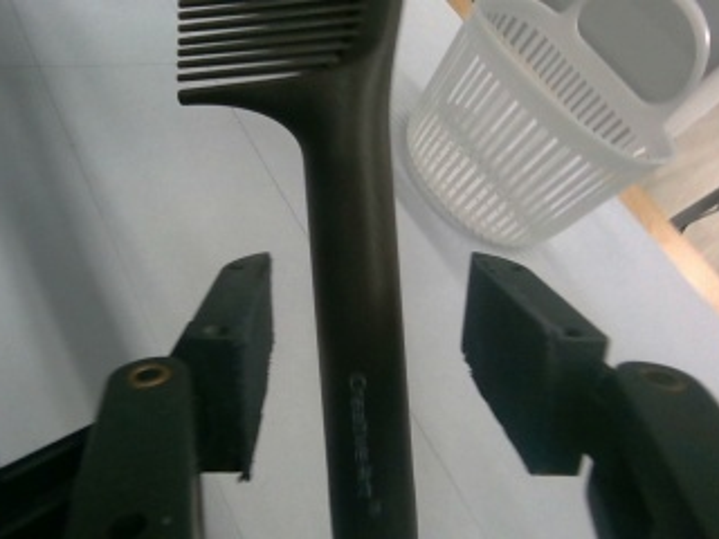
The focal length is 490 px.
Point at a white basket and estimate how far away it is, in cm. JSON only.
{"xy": [535, 135], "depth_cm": 24.7}
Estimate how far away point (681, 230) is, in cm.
156.2
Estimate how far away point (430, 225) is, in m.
0.301
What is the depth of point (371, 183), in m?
0.088
